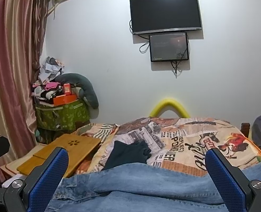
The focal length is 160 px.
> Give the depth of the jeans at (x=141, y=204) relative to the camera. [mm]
363 millimeters
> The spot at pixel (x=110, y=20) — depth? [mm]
1691 millimeters
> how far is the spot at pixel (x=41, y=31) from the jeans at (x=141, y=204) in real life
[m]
2.322 meters
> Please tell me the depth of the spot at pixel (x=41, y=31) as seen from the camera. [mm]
1843 millimeters
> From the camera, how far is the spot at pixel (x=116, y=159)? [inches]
29.0 inches
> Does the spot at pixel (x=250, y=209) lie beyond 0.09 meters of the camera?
No
